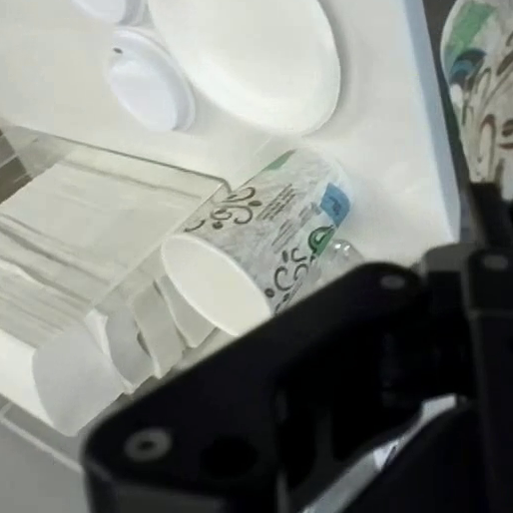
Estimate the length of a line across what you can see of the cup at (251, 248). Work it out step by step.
Physical size ≈ 13.0 cm
Edge pixels: (190, 304), (340, 169)
Size in pixels = sqrt((340 - 190)^2 + (304 - 169)^2) = 202 px
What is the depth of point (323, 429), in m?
0.106
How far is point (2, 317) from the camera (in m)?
0.517
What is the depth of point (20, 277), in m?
0.556
